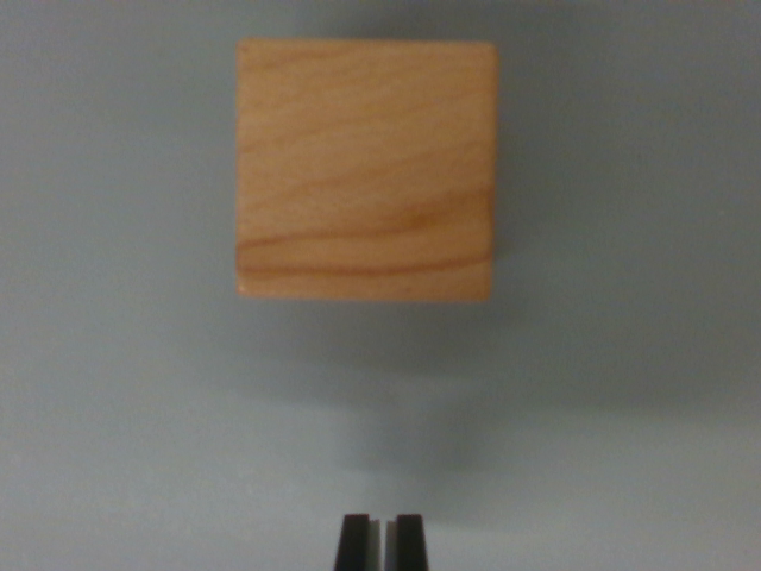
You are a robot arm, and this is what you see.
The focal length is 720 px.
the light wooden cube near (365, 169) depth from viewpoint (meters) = 0.122
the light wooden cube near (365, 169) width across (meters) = 0.043
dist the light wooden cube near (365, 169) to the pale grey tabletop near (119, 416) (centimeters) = 9.0
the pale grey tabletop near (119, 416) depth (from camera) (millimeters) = 169
